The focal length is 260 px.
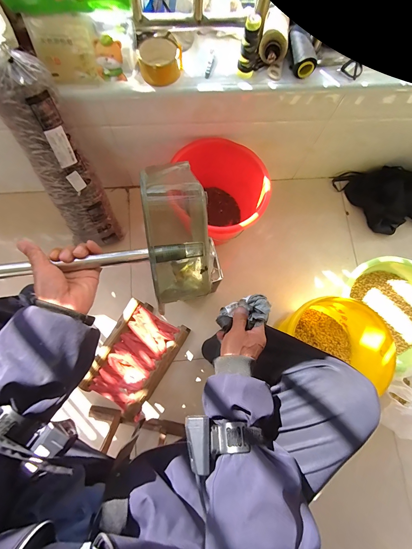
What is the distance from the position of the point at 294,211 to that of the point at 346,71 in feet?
1.424

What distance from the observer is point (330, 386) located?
37.9 centimetres

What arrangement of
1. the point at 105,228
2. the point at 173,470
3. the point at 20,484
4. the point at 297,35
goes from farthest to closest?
the point at 105,228 → the point at 297,35 → the point at 173,470 → the point at 20,484

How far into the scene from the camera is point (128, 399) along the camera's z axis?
25.05 inches

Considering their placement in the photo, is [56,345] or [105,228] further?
[105,228]

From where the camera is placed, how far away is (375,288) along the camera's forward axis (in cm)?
85.6

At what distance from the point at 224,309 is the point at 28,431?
0.319m

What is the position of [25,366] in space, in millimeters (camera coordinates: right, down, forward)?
(-206, 105, 302)

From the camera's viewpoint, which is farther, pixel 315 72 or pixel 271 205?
pixel 271 205

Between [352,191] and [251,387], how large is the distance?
0.873 m

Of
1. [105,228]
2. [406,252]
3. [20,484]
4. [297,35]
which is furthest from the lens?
[406,252]

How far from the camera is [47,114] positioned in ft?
1.733

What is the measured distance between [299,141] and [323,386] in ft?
2.316

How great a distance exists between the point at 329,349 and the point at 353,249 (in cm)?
38.2

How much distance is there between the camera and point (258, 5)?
1.757ft

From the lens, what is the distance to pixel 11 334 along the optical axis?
0.312m

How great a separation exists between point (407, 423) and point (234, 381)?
562mm

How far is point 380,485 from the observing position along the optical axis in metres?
0.814

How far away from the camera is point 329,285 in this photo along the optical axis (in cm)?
90.0

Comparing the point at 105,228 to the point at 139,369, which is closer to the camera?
the point at 139,369

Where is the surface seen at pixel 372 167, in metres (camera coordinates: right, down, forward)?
(0.602, -0.389, 0.955)

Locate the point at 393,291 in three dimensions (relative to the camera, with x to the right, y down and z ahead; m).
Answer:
(0.615, 0.056, 0.864)

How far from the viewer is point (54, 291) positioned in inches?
13.54
